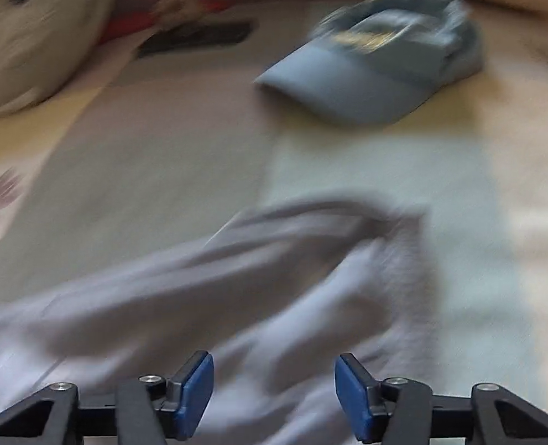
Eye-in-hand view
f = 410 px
[request] Find how much deeper the spot at pixel (403,109) is than the trousers at pixel (190,286) in this image. Give it in centimetres.
[reply] 12 centimetres
[request] Say which is nearer to the lens: the spot at pixel (222,409) or the spot at pixel (225,160).
[reply] the spot at pixel (222,409)
[request] Can you tell how far the spot at pixel (270,109) is from the camera (centimetres)?
[reply] 37 centimetres
[request] Camera-to-spot at pixel (527,304) range (centimetres)?
[reply] 21 centimetres
[request] Give me the range from the camera to the spot at pixel (518,188). Give it in centimetres.
[reply] 27 centimetres
[request] Can you tell how far the spot at pixel (396,366) is from the camera (centimetres)?
[reply] 19 centimetres
